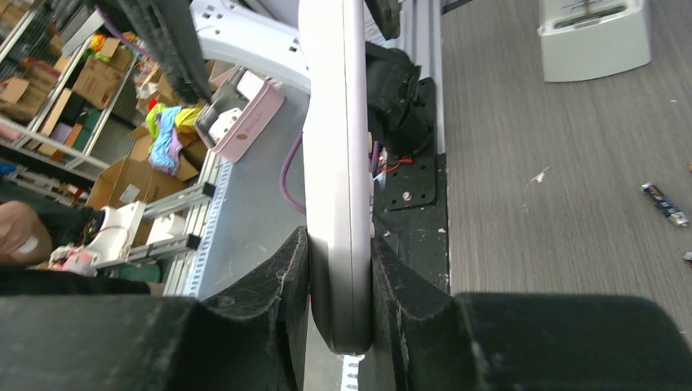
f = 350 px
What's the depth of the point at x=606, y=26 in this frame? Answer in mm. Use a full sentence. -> The z-distance from the camera to the point at x=606, y=26 is 322 millimetres.
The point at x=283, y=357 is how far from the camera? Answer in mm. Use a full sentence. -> The camera is separated from the point at x=283, y=357 by 74 millimetres.
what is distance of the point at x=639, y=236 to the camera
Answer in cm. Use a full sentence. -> The camera is separated from the point at x=639, y=236 by 29.3 centimetres.
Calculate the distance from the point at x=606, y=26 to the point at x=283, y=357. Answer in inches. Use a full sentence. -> The distance separating the point at x=606, y=26 and the point at x=283, y=357 is roughly 15.8 inches.
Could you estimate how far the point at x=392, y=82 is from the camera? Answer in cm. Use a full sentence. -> Seen from the camera, the point at x=392, y=82 lies at a depth of 36.6 centimetres.
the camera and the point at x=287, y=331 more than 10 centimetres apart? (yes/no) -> no
